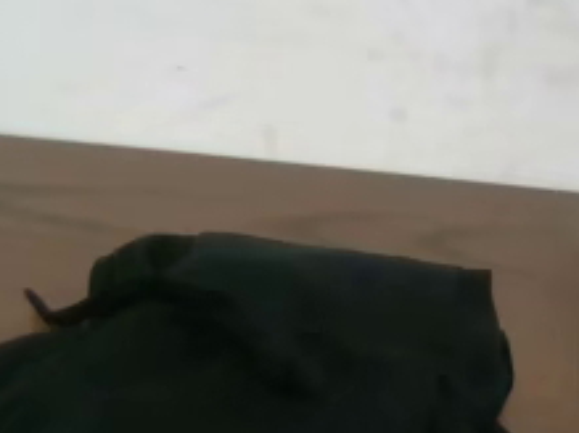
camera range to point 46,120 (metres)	0.650
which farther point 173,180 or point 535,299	point 173,180
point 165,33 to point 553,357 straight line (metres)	0.347
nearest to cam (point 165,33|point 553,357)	point 553,357
